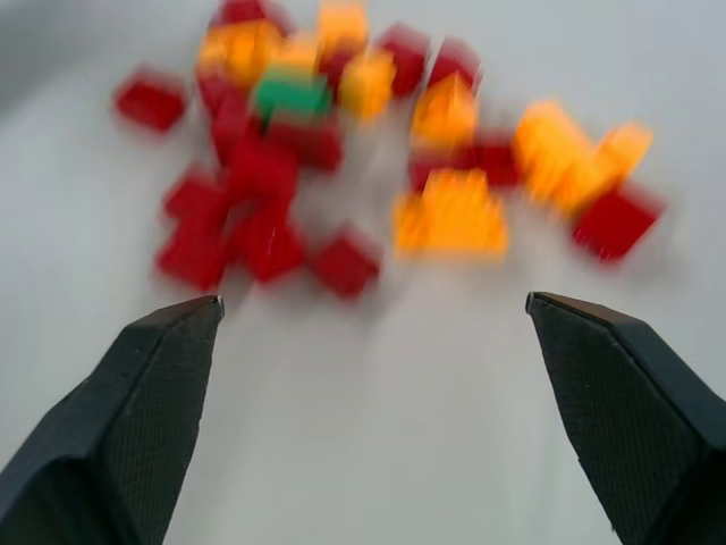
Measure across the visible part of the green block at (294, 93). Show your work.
True size ≈ 4.4 cm
Endpoints: (253, 100), (328, 89)
Apparent size = √((328 - 253)² + (100 - 89)²) = 76 px
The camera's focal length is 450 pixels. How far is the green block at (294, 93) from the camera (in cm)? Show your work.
Distance from the camera = focal length × true size / apparent size = 450 × 4.4 / 76 = 26.1 cm
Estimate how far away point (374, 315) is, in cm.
21.7
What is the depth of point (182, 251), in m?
0.21
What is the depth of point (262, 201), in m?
0.23
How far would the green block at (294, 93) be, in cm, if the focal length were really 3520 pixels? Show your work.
Distance from the camera = focal length × true size / apparent size = 3520 × 4.4 / 76 = 203.8 cm
